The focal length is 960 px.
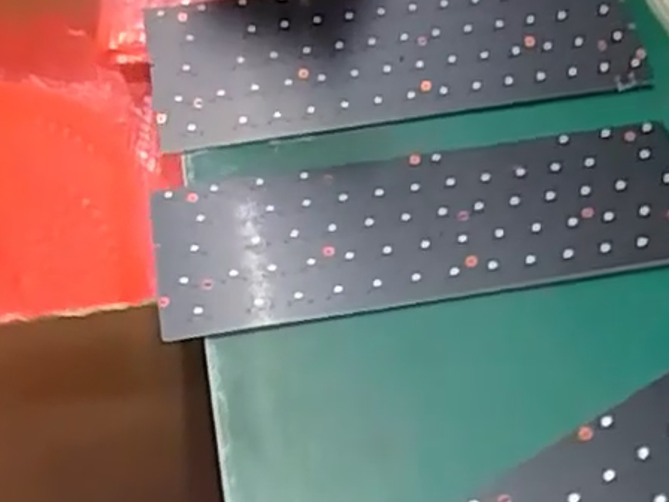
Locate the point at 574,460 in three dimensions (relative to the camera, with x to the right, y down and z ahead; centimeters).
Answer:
(9.9, 8.7, 40.6)

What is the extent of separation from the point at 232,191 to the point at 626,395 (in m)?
0.216

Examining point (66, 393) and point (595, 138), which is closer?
point (595, 138)

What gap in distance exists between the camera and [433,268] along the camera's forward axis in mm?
470

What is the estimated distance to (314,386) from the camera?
1.414 feet

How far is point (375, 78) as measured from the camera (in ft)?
1.787

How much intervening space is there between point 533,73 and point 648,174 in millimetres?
91

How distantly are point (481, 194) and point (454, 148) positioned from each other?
1.46 inches

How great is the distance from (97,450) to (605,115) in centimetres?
46.4

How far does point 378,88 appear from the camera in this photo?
544mm

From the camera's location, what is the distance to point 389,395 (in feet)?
1.398

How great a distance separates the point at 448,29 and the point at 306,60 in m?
0.085

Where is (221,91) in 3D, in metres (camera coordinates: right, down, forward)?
(-0.063, -0.089, 0.534)

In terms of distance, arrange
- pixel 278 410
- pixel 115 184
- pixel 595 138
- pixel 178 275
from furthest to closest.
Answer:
1. pixel 115 184
2. pixel 595 138
3. pixel 178 275
4. pixel 278 410

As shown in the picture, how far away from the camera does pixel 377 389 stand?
42.9 centimetres

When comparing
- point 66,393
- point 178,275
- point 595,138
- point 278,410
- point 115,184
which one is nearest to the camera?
point 278,410

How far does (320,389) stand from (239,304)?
2.25 inches

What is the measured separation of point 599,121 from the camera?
53.6cm

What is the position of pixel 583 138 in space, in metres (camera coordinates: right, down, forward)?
(0.135, -0.061, 0.526)

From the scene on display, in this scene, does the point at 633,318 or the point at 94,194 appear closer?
the point at 633,318

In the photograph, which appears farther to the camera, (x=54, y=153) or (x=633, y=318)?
(x=54, y=153)

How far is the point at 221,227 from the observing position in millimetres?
481

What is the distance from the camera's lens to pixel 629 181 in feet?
1.664
